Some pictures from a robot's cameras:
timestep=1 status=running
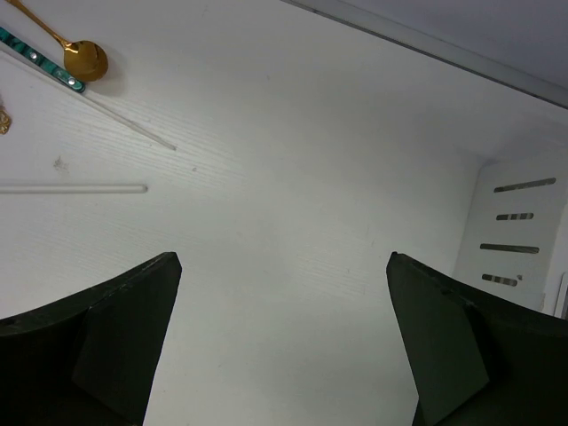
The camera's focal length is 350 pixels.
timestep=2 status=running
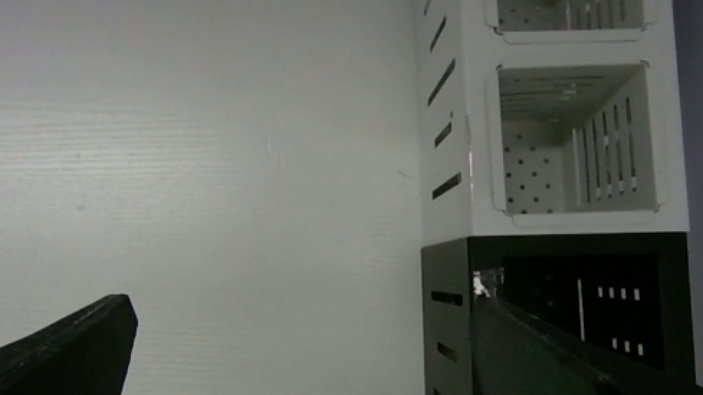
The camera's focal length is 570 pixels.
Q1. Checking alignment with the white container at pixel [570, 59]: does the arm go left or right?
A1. Right.

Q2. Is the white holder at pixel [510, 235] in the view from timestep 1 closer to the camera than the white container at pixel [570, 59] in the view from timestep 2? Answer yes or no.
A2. No.

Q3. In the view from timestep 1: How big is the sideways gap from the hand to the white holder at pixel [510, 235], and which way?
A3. Right by 8.5 inches.

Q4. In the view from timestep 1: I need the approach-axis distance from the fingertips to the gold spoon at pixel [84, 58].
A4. 10.6 inches.

